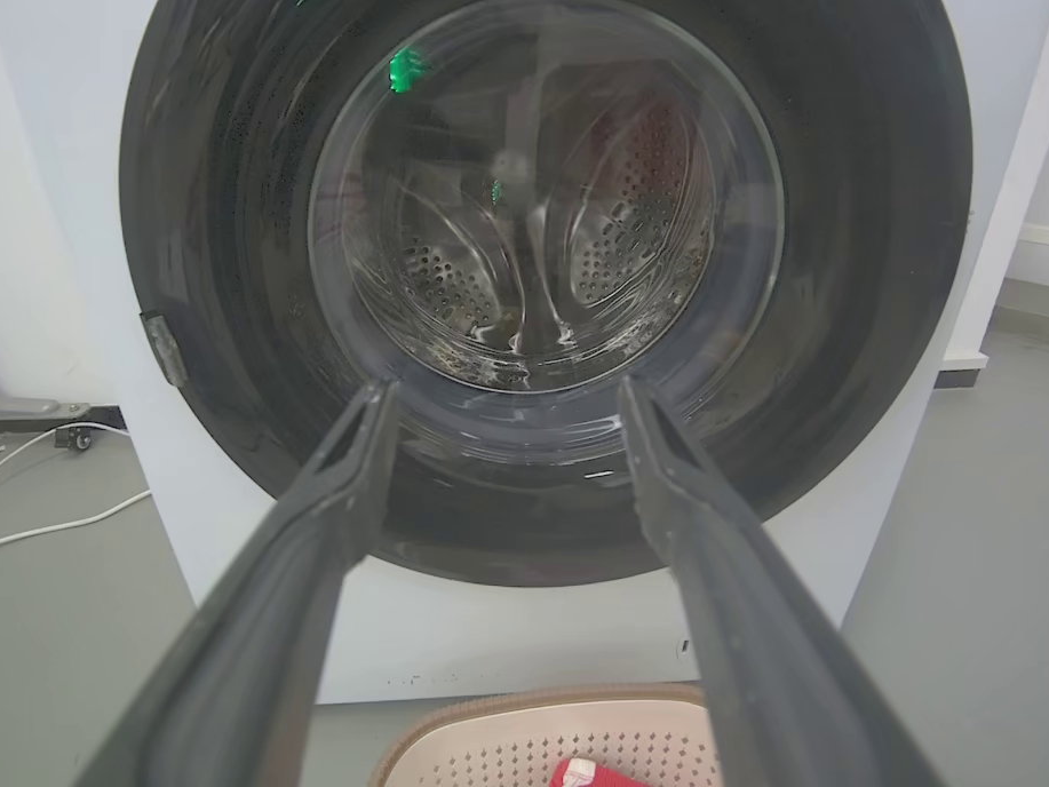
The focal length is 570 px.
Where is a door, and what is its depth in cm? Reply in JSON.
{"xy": [858, 251], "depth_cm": 34.0}
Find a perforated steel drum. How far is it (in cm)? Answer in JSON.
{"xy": [640, 228], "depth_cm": 41.4}
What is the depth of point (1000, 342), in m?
1.31
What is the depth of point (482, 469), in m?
0.42
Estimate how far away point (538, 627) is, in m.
0.53
